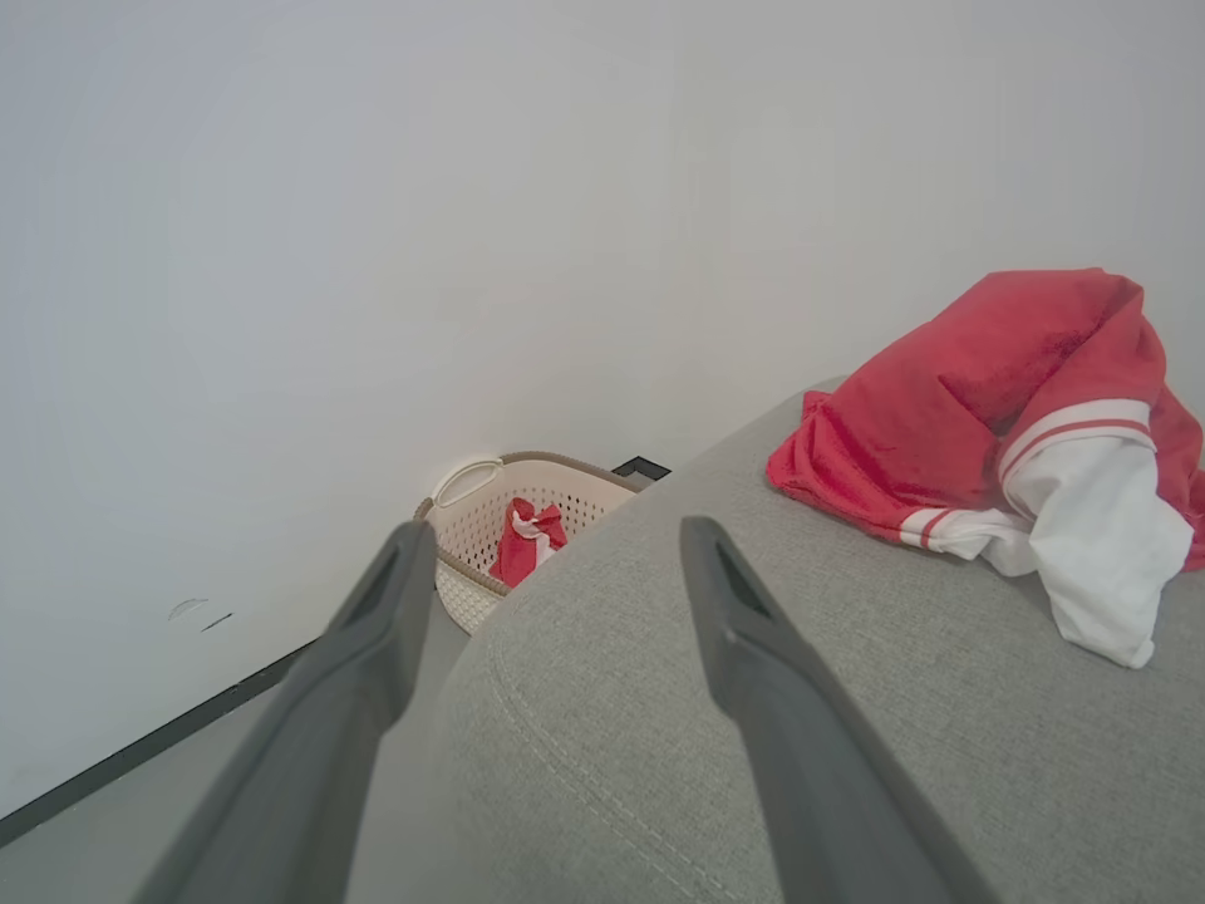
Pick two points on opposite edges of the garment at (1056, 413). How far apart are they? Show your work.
True span ≈ 15.8 cm
Endpoints: (984, 555), (1126, 279)
Span in the image = √((1126 − 984)² + (555 − 279)²) = 310 px
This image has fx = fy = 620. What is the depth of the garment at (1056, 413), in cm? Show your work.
Distance from the camera = focal length × true span ÷ span in the image = 620 × 15.8 ÷ 310 = 31.6 cm
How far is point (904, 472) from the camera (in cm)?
33.8
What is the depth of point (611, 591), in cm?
31.3
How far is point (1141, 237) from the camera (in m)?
0.532
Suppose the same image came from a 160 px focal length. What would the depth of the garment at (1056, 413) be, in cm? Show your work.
Distance from the camera = focal length × true span ÷ span in the image = 160 × 15.8 ÷ 310 = 8.2 cm
